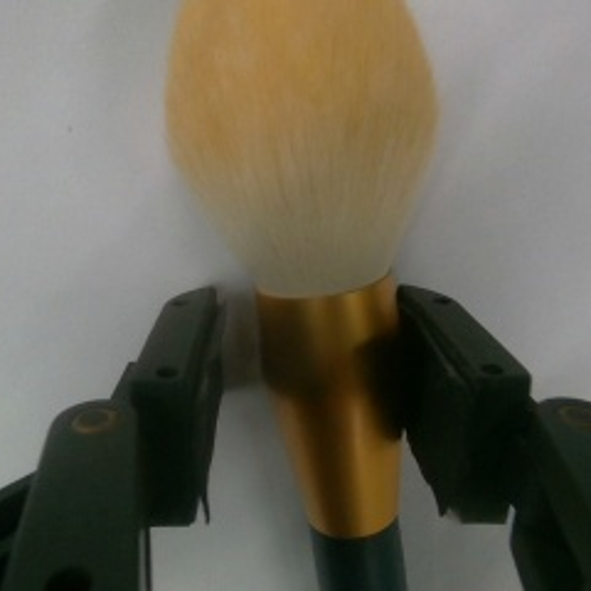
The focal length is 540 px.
**Question:** Depth estimate for the gold ferrule, please. Answer in inches.
**Answer:** 3 inches

